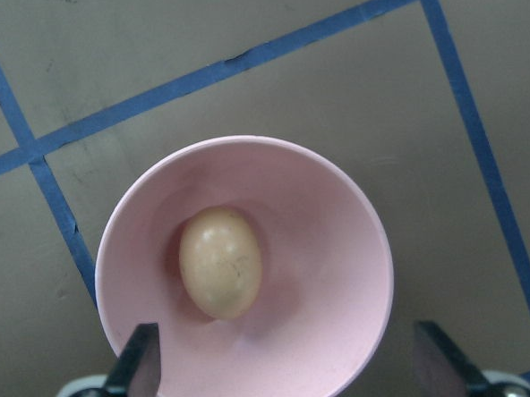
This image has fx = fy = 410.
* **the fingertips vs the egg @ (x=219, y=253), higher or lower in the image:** lower
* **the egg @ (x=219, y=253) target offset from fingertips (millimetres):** 29 to the left, 16 up, 54 forward
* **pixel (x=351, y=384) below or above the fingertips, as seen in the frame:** below
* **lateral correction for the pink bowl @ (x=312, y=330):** right
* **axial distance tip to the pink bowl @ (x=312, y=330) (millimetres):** 58
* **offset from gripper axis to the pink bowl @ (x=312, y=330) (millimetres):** 20 to the right, 27 down
